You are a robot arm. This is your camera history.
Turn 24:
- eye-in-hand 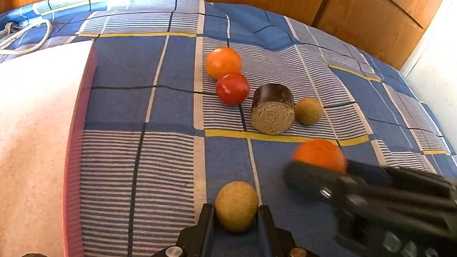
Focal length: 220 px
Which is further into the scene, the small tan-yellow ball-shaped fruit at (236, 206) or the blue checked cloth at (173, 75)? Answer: blue checked cloth
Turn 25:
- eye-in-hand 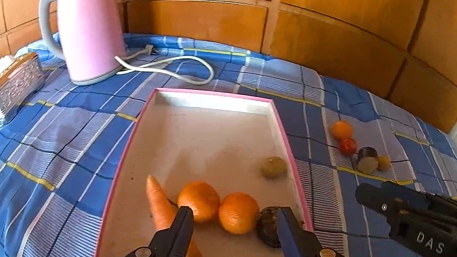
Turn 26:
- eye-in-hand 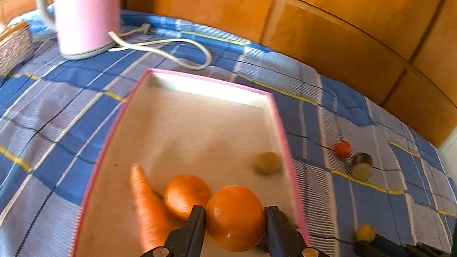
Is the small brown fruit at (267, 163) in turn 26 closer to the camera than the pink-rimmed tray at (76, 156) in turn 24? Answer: nope
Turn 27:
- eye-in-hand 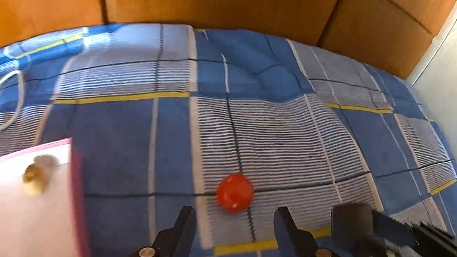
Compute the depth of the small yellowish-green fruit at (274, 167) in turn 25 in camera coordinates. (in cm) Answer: 24.9
